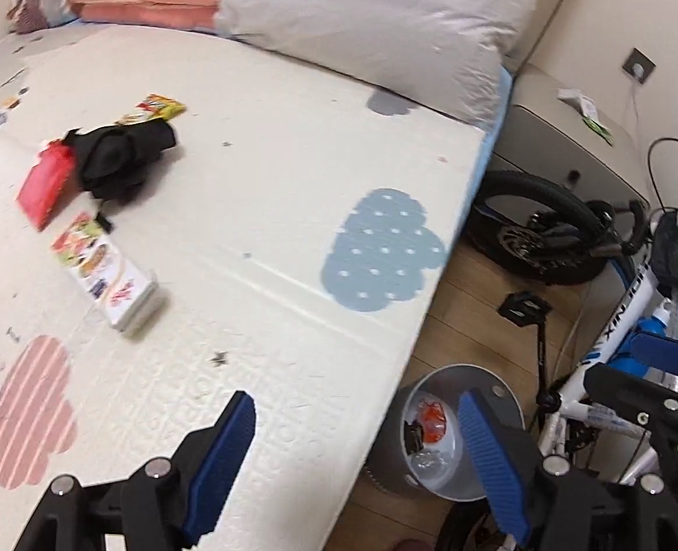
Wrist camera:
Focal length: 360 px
Depth to the bed mat near <267, 172>, please.
Answer: About 381 millimeters.
Work out whether point <490, 335> or point <210, 255> is the more distant one.
Answer: Point <490, 335> is deeper.
Distance of point <253, 59> from the lens?
Answer: The depth is 515 millimeters.
Can you tell how far the carton near <113, 277> is from the camera?
Answer: I'd estimate 251 millimeters.
Can you tell how far point <268, 486> is from the camera?
Answer: Roughly 229 millimeters.
what is distance of point <546, 283> to the camera
Answer: Close to 1006 millimeters.
Camera distance of point <108, 262>?
Answer: Close to 256 millimeters.
